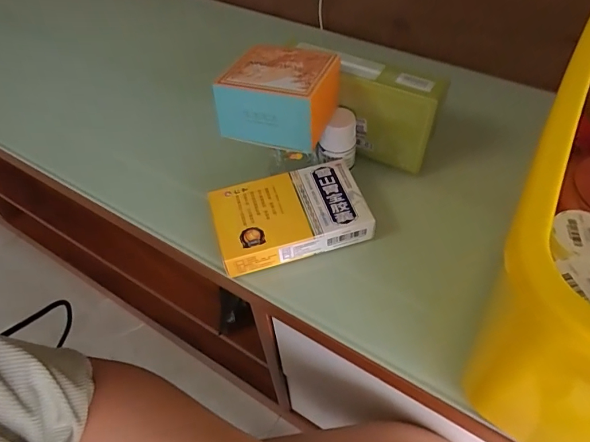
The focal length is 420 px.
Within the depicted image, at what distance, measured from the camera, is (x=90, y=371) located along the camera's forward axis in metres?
0.321

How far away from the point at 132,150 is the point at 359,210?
1419 millimetres

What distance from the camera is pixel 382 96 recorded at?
1.231ft

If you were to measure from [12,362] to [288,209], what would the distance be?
227 mm

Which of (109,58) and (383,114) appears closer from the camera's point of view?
(383,114)

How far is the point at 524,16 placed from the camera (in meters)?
0.465

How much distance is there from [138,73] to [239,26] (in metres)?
0.559

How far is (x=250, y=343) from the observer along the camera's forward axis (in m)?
0.564

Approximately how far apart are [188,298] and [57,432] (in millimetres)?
373

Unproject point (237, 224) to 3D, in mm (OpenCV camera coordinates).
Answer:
(-50, 3, 369)

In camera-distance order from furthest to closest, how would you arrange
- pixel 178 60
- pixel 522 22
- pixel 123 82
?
1. pixel 123 82
2. pixel 178 60
3. pixel 522 22

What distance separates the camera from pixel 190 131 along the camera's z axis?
1.495 meters

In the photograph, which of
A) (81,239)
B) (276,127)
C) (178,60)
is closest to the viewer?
(276,127)

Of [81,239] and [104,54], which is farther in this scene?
[104,54]

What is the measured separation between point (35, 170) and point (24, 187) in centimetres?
37.6

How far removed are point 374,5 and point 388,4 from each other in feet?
0.069

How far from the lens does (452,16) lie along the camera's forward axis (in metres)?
0.508

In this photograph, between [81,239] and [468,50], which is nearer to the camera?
[468,50]

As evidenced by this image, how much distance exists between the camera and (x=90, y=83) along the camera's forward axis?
1309mm

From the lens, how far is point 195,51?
1023mm

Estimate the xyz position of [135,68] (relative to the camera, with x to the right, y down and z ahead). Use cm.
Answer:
(-45.9, -43.9, 120.4)

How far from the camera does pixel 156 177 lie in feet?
5.084

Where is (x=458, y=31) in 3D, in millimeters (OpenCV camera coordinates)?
(205, -238, 524)
